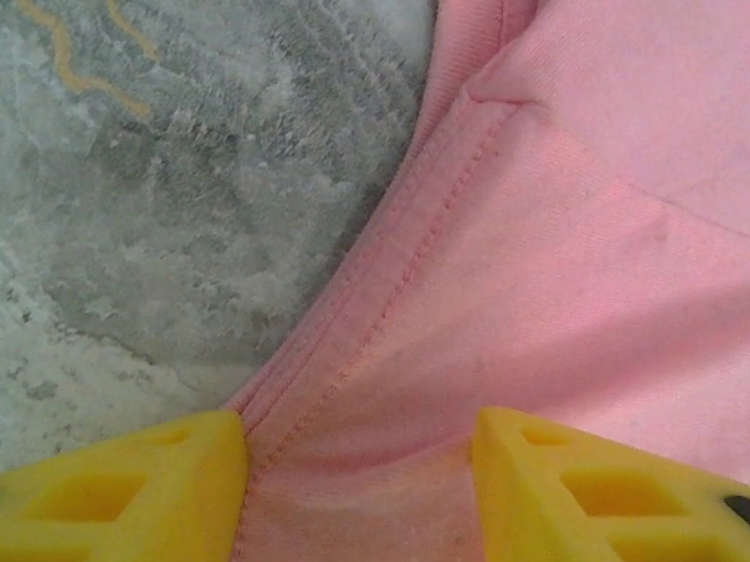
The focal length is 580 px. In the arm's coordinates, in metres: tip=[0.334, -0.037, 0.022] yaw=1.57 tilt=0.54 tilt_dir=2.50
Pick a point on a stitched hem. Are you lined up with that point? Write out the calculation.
Stitched hem: pixel (383, 311)
Where the gripper would land: (340, 425)
Error right in the image ≈ 0.007 m
Error up in the image ≈ 0.020 m
Image right, in the arm's axes = (cos(yaw), sin(yaw)) = (cos(1.57), sin(1.57)) = (0.001, 1.000)
Image up, in the arm's axes = (-sin(yaw), cos(yaw)) = (-1.000, 0.001)
Move = error right × image right + error up × image up = 0.007 × (0.001, 1.000) + 0.020 × (-1.000, 0.001) = (-0.020, 0.007) m
Goal = tip + move = (0.334, -0.037) + (-0.020, 0.007) = (0.314, -0.030) m
Distance to move = √((-0.020)² + 0.007²) = 0.021 m
Lined up (within 0.02 m)? 0.021 ≥ 0.02, so no
